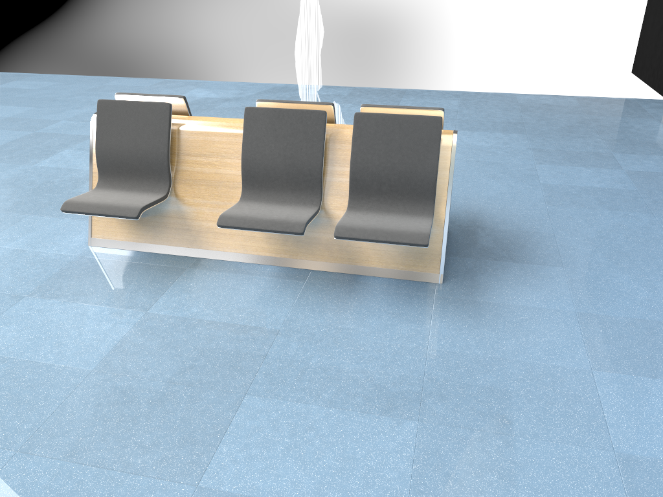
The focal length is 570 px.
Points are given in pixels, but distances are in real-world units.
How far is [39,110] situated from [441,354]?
20.8 feet

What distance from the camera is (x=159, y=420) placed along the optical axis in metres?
2.33

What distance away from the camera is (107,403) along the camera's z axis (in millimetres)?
2422

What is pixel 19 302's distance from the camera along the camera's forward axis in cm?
313

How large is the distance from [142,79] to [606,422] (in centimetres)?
829

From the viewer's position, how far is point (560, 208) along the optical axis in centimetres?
426

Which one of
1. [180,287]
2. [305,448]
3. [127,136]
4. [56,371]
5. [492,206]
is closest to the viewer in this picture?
[305,448]

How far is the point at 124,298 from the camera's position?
3169 millimetres

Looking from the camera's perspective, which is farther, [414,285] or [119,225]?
[119,225]

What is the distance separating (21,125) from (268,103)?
4266 millimetres

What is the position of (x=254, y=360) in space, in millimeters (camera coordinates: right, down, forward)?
(-360, 523, 2672)

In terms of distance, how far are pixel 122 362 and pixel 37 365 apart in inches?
15.1

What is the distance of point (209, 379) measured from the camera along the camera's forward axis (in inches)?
101

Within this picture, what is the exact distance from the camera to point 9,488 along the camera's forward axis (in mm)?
2033

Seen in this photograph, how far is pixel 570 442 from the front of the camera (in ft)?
7.27

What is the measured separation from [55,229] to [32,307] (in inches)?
40.7

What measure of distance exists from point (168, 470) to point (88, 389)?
2.10 ft

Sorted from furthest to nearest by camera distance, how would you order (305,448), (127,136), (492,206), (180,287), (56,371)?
(492,206) → (127,136) → (180,287) → (56,371) → (305,448)

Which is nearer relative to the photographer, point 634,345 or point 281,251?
point 634,345

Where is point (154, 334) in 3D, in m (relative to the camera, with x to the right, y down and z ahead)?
(-0.88, 0.43, 2.86)

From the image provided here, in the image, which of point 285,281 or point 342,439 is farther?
point 285,281

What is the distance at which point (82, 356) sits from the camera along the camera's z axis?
270 cm

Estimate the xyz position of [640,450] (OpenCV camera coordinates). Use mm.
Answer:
(1174, 766, 2180)
